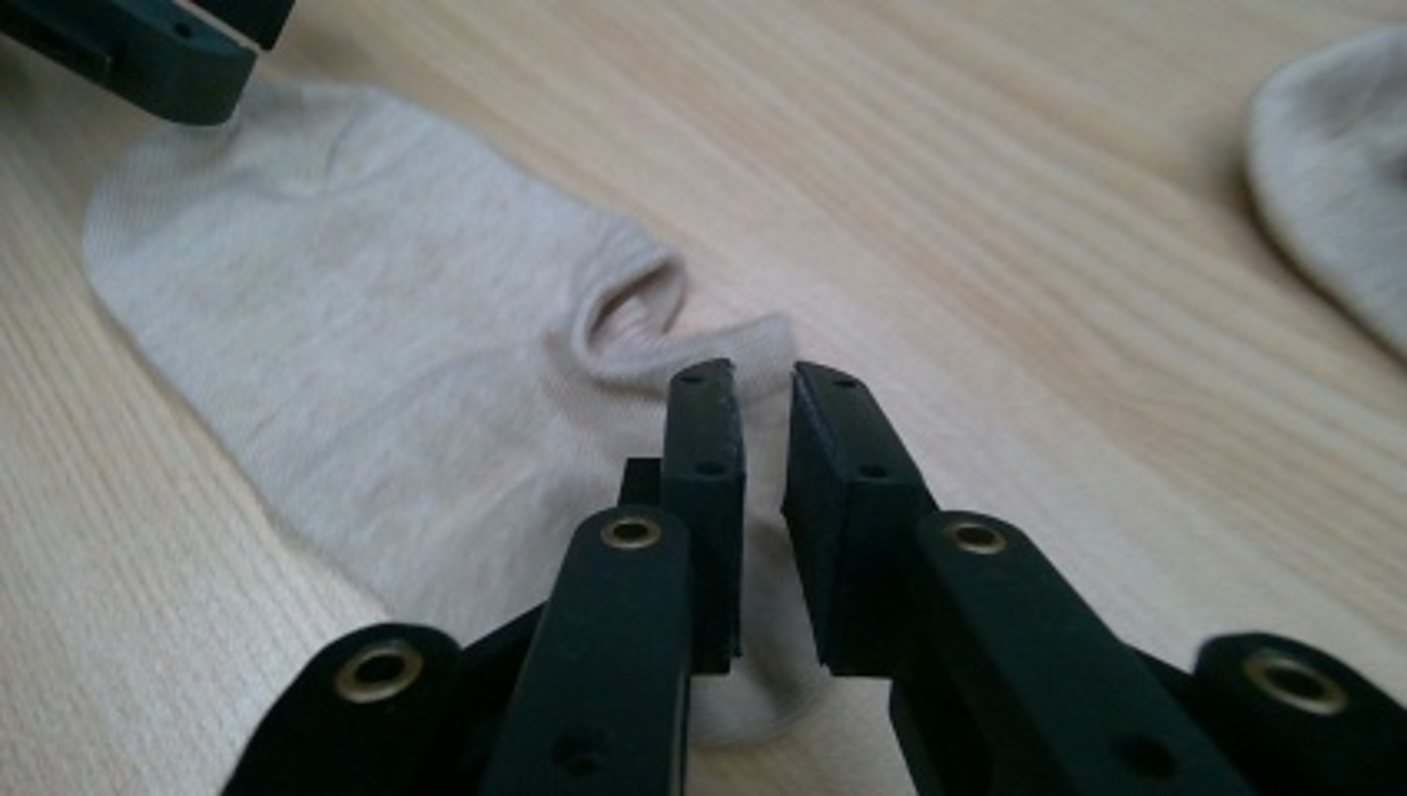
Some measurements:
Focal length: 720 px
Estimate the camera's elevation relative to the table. It's 114 millimeters up.
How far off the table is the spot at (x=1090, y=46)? Its height is 0 millimeters.
